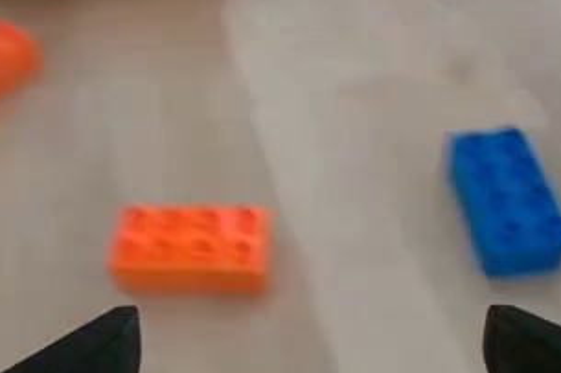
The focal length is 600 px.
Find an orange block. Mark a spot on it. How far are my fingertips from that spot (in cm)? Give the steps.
Where the fingertips would meet: pixel (312, 330), depth: about 10.9 cm
Orange block: pixel (192, 248), depth: about 23.8 cm
Forward = object depth - fingertip depth = 23.8 - 10.9 = 12.9 cm
Right of the fingertips: about -3.5 cm
Down from the fingertips: about -1.0 cm
Straight-line distance = sqrt(forward^2 + right^2 + down^2) = sqrt(12.9^2 + (-3.5)^2 + (-1.0)^2) = 13.4 cm
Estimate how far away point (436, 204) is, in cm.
26.5
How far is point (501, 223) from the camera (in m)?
0.230
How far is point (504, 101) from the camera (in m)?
0.299
